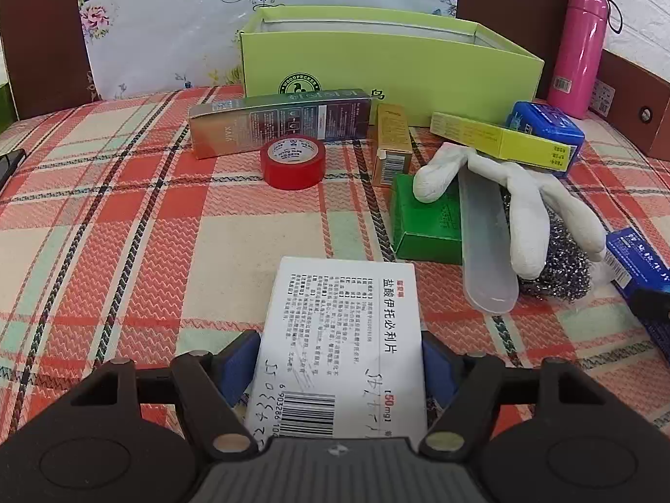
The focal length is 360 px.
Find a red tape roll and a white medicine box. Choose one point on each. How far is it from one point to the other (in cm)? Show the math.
Red tape roll: pixel (293, 163), depth: about 23.7 cm
White medicine box: pixel (343, 300), depth: about 15.1 cm
Gap across the image: about 8.6 cm
Depth gap = 23.7 - 15.1 = 8.6 cm
Straight-line distance = sqrt(gap across the image^2 + depth gap^2) = sqrt(8.6^2 + 8.6^2) = 12.2 cm
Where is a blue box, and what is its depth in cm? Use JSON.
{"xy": [634, 261], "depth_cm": 19.1}
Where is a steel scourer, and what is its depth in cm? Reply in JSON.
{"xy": [561, 261], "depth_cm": 16.8}
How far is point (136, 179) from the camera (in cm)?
24.9
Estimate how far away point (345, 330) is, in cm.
14.1
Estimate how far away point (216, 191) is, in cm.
24.2
